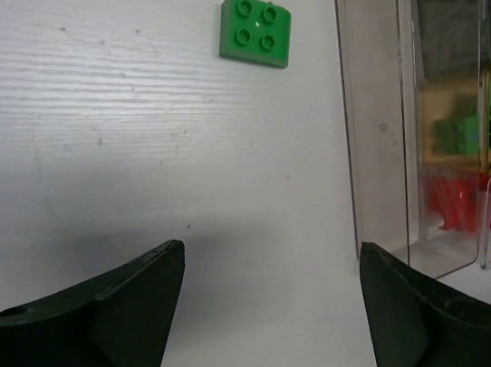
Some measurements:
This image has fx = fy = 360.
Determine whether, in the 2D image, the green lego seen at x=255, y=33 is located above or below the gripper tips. above
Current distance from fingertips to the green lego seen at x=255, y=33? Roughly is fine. 140 millimetres
